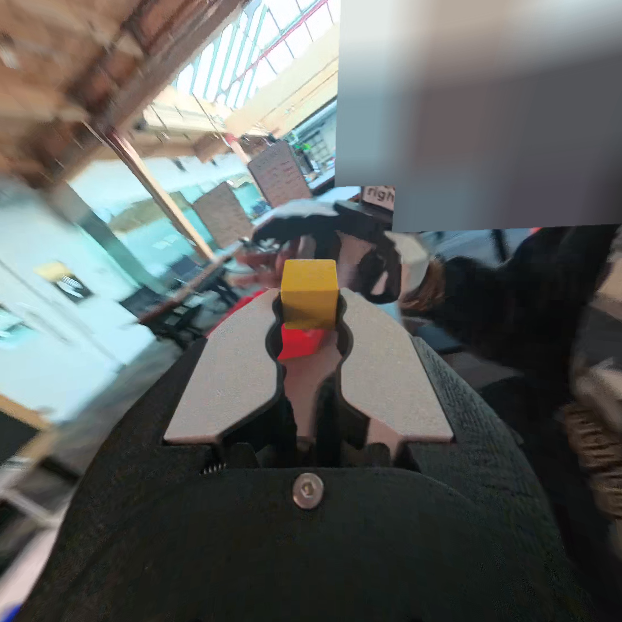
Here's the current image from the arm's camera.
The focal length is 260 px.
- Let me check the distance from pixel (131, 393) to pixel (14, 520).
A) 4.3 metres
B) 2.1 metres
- B
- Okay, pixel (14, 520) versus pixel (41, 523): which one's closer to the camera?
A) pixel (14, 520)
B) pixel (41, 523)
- B
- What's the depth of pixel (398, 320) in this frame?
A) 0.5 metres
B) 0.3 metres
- A
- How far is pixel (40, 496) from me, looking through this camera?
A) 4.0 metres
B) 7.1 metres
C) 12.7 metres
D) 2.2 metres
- D
